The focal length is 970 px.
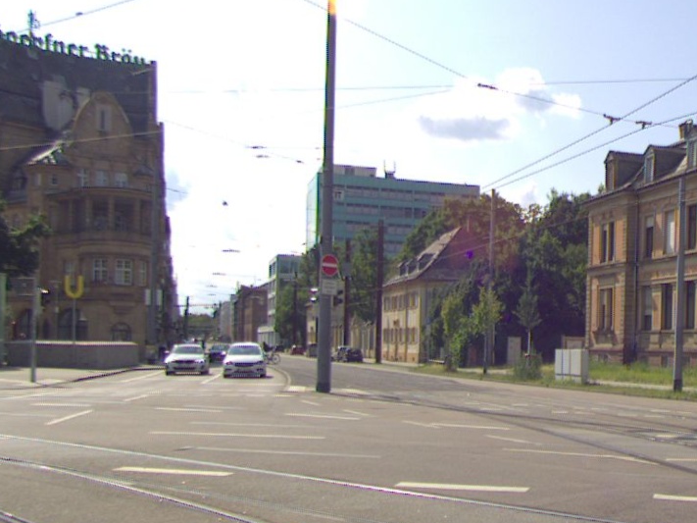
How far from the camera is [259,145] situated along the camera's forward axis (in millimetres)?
28817

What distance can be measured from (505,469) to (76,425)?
28.9ft

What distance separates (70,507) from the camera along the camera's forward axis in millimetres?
8902

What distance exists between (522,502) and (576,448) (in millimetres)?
5153

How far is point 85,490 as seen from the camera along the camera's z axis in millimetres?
9985

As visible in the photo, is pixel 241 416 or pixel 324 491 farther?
pixel 241 416

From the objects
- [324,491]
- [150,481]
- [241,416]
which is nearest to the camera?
[324,491]

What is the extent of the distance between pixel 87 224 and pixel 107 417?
60.5 meters

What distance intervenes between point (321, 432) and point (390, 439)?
148 cm

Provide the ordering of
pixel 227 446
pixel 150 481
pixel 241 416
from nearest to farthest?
1. pixel 150 481
2. pixel 227 446
3. pixel 241 416

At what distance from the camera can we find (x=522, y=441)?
14.9 metres

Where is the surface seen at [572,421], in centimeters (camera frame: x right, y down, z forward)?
(458, 313, 1931)

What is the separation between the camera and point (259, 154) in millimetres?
28426

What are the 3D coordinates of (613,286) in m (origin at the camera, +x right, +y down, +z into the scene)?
(16.63, 1.37, 59.56)

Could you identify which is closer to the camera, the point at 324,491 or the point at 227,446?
the point at 324,491

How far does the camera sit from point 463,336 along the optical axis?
240ft

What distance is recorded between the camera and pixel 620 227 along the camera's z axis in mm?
58998

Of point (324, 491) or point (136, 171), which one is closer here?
point (324, 491)

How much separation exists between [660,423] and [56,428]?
11151 mm

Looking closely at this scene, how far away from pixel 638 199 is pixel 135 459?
50.2m

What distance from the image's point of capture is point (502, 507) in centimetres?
872

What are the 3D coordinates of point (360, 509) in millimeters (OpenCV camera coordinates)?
(113, 2130, 8655)

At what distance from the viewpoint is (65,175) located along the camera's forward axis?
81672 mm
